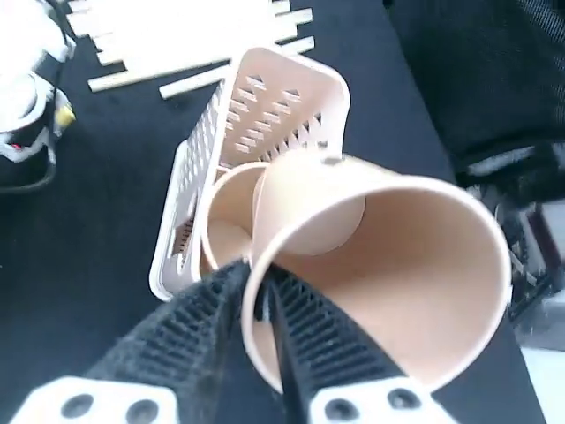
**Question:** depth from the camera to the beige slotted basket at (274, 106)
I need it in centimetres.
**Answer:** 28.6 centimetres

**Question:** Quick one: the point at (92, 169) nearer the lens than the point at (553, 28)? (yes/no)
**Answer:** yes

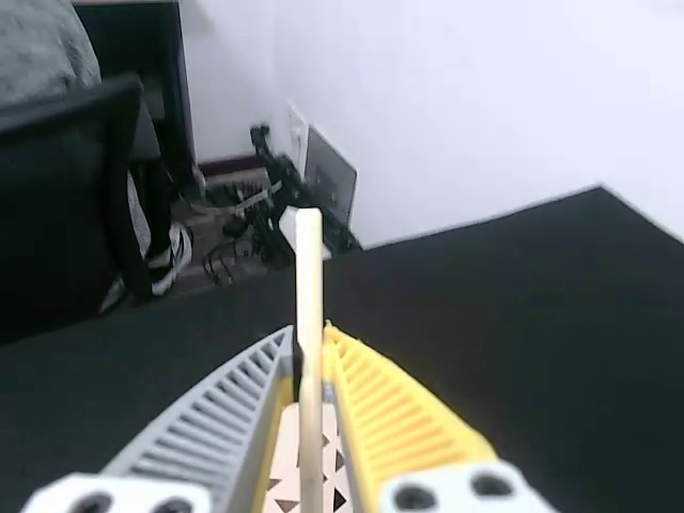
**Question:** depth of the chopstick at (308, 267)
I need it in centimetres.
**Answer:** 13.4 centimetres

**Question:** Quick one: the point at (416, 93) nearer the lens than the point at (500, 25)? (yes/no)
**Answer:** no

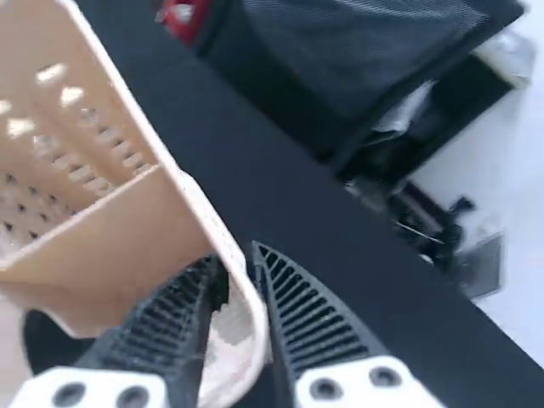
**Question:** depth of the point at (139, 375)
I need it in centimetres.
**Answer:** 7.5 centimetres

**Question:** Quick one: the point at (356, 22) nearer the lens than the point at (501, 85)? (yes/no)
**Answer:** yes

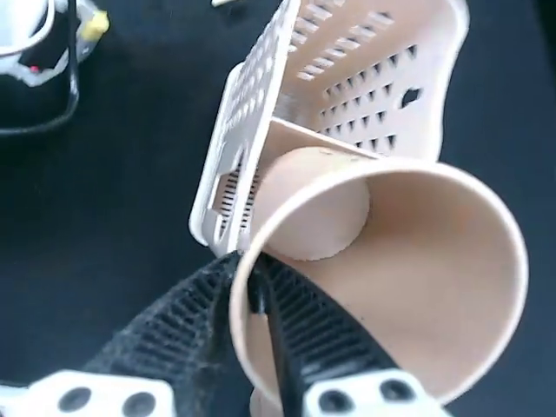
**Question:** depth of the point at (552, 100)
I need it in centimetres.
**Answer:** 40.4 centimetres

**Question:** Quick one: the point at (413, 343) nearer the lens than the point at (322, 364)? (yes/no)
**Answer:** no

